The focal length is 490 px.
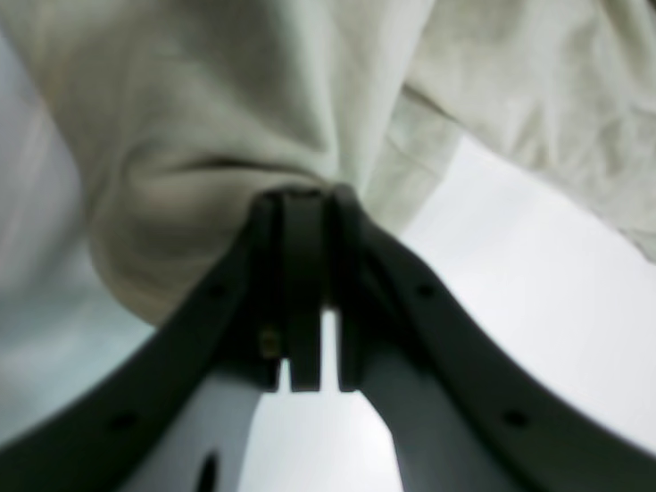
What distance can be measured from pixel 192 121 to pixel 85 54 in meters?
0.037

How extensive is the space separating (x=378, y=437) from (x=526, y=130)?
0.404 ft

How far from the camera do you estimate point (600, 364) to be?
8.32 inches

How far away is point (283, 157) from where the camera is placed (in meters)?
0.127

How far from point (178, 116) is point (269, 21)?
34 mm

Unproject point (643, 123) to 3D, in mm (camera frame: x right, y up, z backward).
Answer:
(123, 48, -192)

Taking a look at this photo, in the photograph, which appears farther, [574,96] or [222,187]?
[574,96]

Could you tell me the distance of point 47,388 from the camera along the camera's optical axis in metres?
0.142

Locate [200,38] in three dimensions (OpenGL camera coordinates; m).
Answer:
(-0.034, 0.056, -0.131)

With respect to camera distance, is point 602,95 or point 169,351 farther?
point 602,95

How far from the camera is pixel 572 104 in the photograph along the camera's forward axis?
18.2cm

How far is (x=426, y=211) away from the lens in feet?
0.564

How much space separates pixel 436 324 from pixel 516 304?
13.5 cm

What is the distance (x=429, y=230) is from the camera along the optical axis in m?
0.175

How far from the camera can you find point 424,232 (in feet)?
0.572

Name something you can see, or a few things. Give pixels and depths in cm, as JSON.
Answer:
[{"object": "t-shirt", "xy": [215, 56], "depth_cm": 13.0}]

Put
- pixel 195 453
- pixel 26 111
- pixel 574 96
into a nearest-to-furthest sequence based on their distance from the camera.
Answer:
pixel 195 453, pixel 26 111, pixel 574 96

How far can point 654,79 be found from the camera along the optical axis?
7.57 inches
